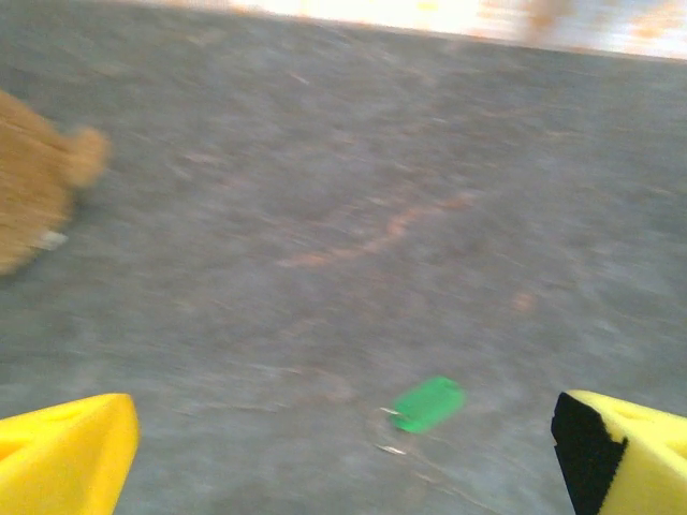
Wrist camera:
the green-headed key span across (cm)	3
measured depth of the green-headed key (cm)	27
